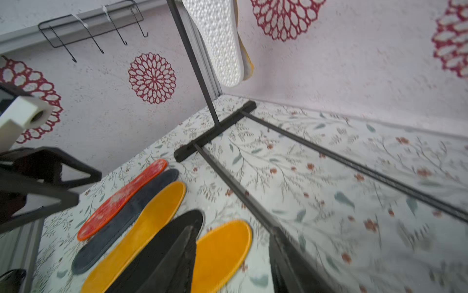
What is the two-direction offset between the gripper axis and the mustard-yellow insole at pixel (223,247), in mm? Left 16 mm, down 178 mm
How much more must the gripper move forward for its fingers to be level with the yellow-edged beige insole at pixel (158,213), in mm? Approximately 192 mm
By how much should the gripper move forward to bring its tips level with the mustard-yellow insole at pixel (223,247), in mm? Approximately 108 mm
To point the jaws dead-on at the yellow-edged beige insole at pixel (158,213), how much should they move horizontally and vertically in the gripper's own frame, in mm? Left 163 mm, down 197 mm
